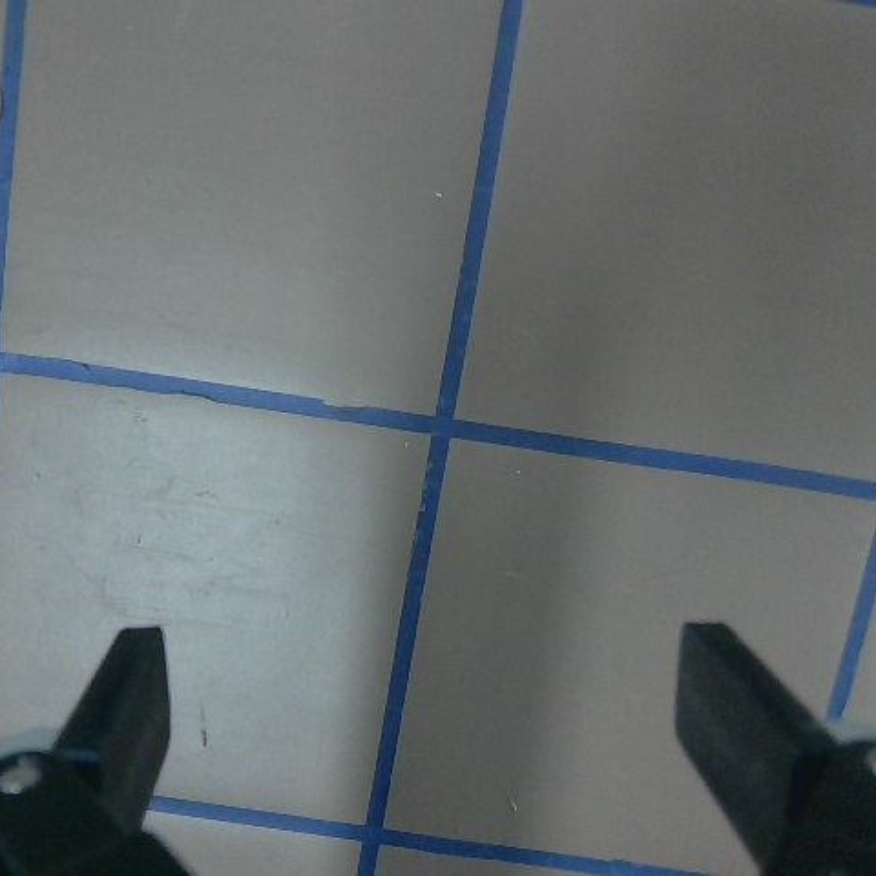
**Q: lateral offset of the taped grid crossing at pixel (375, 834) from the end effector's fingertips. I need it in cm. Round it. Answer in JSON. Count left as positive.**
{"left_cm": 1}

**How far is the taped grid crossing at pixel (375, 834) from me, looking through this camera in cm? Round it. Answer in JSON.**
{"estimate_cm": 49}

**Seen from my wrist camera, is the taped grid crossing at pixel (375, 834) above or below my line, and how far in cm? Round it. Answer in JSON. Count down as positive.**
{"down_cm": 25}

